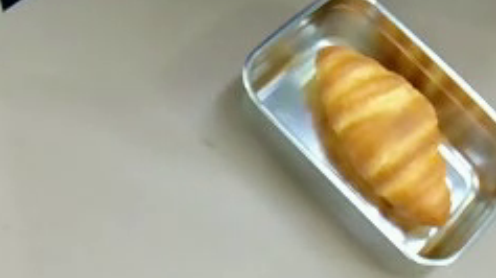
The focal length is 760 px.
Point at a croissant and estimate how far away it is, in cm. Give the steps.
Pixel: (375, 124)
Edge pixels: (366, 55), (393, 220)
Apparent size = √((393 - 366)² + (220 - 55)²) = 167 px
Physical size ≈ 11.6 cm
Distance from the camera = focal length × physical size / apparent size = 760 × 11.6 / 167 = 52.8 cm
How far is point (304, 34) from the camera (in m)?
0.535
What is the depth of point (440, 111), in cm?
52.4
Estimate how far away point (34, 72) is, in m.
0.517
